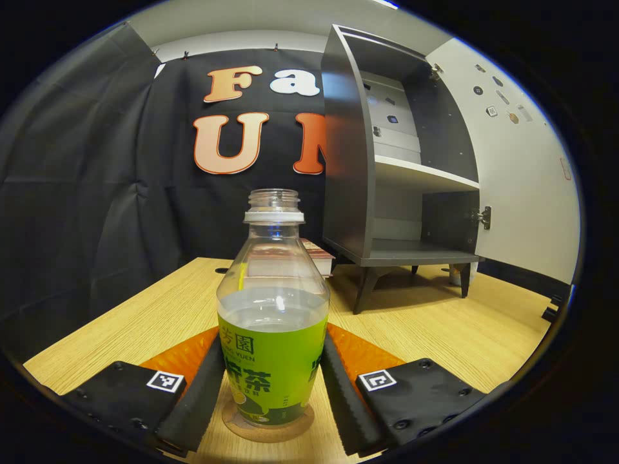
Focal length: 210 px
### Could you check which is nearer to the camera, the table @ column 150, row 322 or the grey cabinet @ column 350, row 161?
table

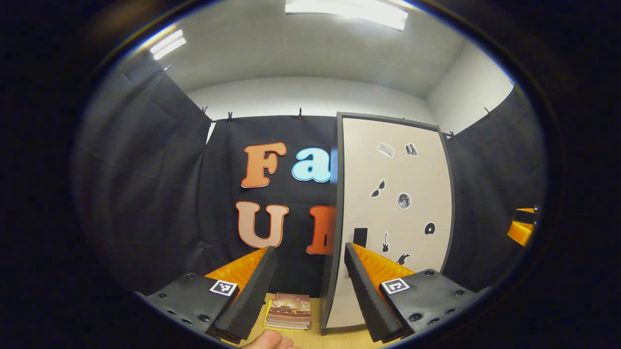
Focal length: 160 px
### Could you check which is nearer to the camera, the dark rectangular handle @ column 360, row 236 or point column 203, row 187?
dark rectangular handle @ column 360, row 236

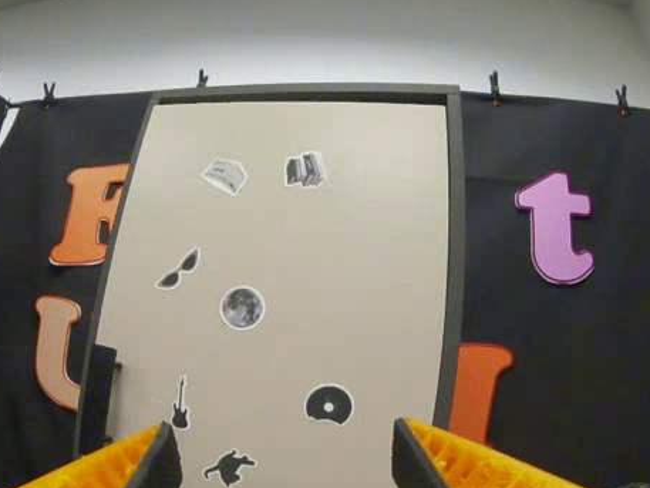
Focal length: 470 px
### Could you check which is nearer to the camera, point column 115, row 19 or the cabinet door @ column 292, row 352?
cabinet door @ column 292, row 352

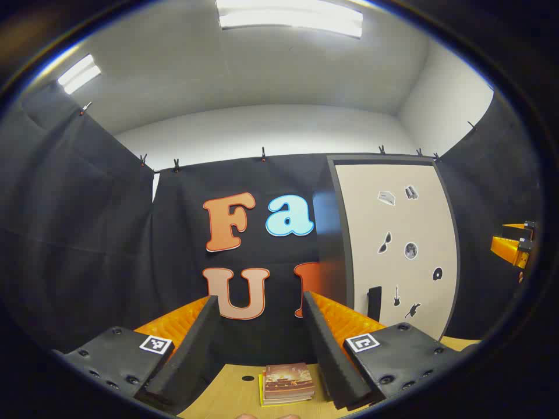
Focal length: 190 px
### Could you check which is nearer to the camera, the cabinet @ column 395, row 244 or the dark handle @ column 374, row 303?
dark handle

